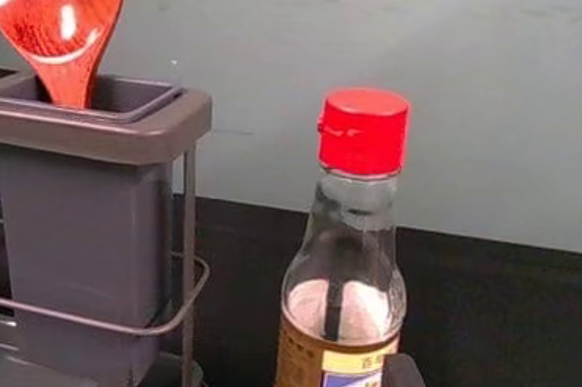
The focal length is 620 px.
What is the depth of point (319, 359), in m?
0.223
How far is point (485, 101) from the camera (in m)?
0.724
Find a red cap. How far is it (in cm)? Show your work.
Location: (364, 121)
Edges: (318, 127), (406, 136)
Size in the image = √((406 - 318)² + (136 - 127)²) = 88 px
True size ≈ 2.9 cm
Depth = focal length · true size / size in the image = 620 · 2.9 / 88 = 20.4 cm
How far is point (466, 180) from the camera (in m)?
0.763
